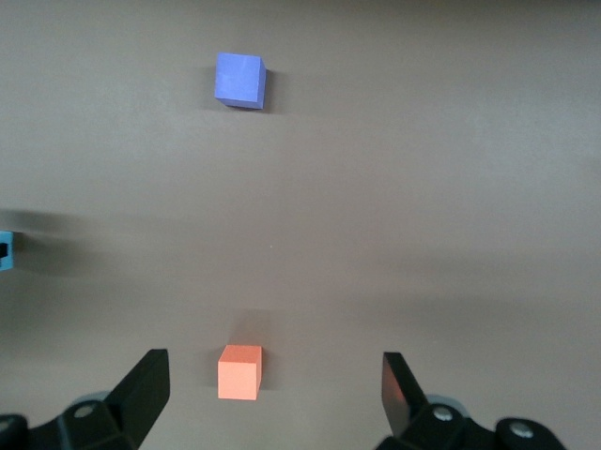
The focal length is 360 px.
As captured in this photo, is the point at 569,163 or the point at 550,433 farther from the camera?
the point at 569,163

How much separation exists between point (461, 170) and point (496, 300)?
22.6 centimetres

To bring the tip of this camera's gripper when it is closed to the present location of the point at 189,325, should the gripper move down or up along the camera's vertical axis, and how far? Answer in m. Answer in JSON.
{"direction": "down", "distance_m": 0.110}

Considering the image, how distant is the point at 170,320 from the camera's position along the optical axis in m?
0.617

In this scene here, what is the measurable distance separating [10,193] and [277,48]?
1.608ft

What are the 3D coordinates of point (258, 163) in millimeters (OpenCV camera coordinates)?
(-70, -99, 573)

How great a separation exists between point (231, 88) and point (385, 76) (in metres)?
0.232

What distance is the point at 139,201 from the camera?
23.05 inches

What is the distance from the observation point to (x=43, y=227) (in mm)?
595

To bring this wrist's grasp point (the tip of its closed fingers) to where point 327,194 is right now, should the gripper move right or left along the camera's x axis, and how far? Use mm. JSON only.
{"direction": "right", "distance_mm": 49}

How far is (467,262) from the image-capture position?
0.591 metres

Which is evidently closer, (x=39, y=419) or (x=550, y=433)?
(x=550, y=433)

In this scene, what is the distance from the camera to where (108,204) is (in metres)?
0.587

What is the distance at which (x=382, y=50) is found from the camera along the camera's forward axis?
0.543m

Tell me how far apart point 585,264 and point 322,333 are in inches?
17.53

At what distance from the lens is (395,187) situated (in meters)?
0.575

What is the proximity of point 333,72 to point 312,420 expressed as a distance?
0.587 meters

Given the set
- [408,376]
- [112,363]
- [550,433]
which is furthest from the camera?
[112,363]

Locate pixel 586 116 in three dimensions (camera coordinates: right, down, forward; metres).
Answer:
(0.435, -0.169, 0.552)

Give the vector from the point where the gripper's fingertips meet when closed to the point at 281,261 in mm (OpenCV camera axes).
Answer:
(-25, -3, 433)

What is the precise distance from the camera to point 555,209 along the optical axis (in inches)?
22.63

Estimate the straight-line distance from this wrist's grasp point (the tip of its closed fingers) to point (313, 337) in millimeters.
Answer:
472

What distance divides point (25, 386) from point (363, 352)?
0.601 m

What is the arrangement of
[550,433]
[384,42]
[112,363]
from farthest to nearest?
[112,363] > [384,42] > [550,433]

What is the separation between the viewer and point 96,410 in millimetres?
106

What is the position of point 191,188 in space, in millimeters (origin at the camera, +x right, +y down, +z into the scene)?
(-179, -60, 581)

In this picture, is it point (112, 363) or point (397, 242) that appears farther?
point (112, 363)
